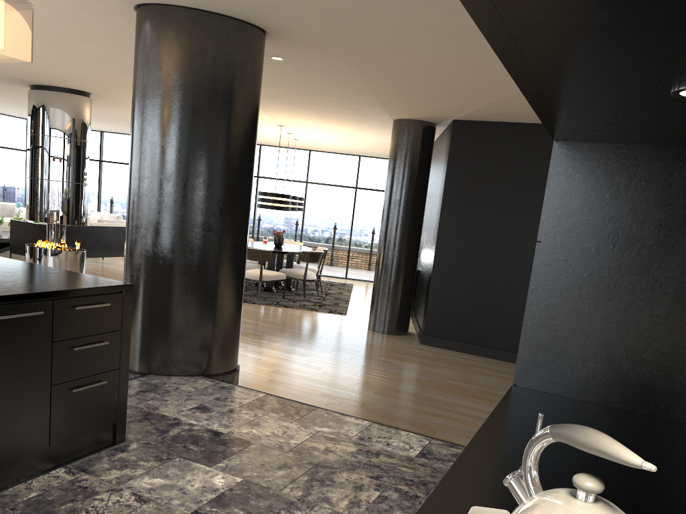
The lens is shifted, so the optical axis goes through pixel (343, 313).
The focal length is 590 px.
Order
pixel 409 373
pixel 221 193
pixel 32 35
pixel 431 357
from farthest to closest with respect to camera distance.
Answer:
pixel 431 357 > pixel 409 373 > pixel 221 193 > pixel 32 35

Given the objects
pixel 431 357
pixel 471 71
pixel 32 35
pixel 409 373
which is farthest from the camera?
pixel 431 357

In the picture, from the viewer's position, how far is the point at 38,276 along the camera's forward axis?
2.87 metres

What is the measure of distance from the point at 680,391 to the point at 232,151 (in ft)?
10.8

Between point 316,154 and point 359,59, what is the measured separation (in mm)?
8419

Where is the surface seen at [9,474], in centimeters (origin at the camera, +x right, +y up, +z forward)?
(-144, -69, 254)

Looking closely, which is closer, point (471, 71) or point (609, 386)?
point (609, 386)

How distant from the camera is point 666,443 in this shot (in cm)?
161

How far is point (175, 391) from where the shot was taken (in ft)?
13.1

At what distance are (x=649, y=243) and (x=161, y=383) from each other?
327 cm

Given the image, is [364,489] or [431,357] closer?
[364,489]

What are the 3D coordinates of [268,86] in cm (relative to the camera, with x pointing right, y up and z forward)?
(-78, 240, 623)

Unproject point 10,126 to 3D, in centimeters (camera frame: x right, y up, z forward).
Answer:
(-734, 414, 1305)

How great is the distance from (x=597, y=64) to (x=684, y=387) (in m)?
1.20

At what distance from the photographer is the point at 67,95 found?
8020 mm

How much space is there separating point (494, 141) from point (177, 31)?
4.06 metres

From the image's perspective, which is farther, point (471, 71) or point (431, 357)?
point (431, 357)

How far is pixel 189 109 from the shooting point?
3994 mm

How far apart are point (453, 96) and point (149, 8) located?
2.94 meters

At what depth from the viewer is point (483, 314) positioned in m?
7.07

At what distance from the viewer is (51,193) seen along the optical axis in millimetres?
8222

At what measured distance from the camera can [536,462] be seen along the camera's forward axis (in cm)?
90

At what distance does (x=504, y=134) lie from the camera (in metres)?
6.74
